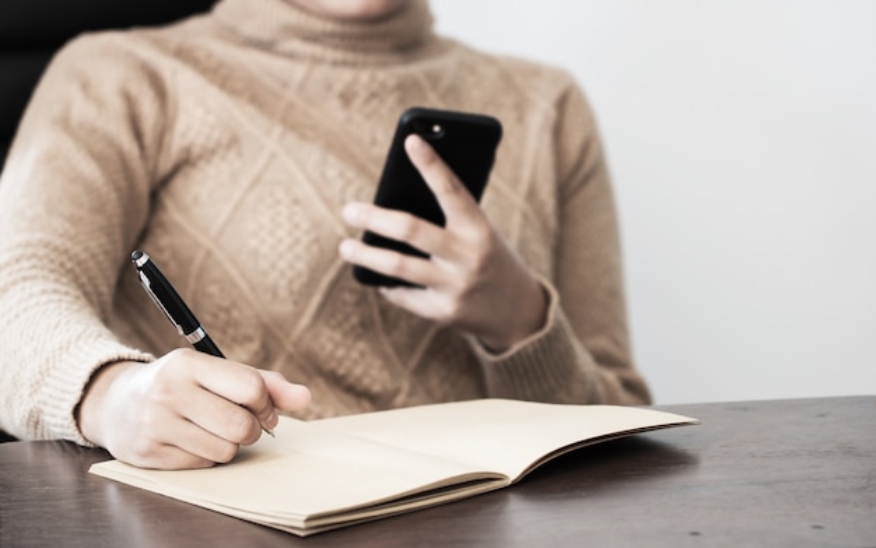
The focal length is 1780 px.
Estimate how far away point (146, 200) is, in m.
1.435
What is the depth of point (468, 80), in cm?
160.8
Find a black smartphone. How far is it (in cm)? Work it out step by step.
Location: (409, 183)
Edge pixels: (356, 278), (472, 113)
Apparent size = √((472 − 356)² + (278 − 113)²) = 202 px
True size ≈ 15.0 cm
Distance = focal length × true size ÷ apparent size = 1780 × 15.0 ÷ 202 = 132.2 cm
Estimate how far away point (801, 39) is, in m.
1.802
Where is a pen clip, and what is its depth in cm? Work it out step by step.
Location: (158, 301)
Edge pixels: (137, 271), (184, 336)
Apparent size = √((184 − 137)² + (336 − 271)²) = 80 px
True size ≈ 4.6 cm
Distance = focal length × true size ÷ apparent size = 1780 × 4.6 ÷ 80 = 102.3 cm
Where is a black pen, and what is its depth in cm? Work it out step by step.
Location: (174, 306)
Edge pixels: (132, 253), (273, 434)
Apparent size = √((273 − 132)² + (434 − 253)²) = 229 px
True size ≈ 13.3 cm
Distance = focal length × true size ÷ apparent size = 1780 × 13.3 ÷ 229 = 103.4 cm
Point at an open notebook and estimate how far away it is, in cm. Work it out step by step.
Location: (388, 459)
Edge pixels: (94, 471), (694, 421)
Apparent size = √((694 − 94)² + (471 − 421)²) = 602 px
True size ≈ 33.6 cm
Distance = focal length × true size ÷ apparent size = 1780 × 33.6 ÷ 602 = 99.3 cm
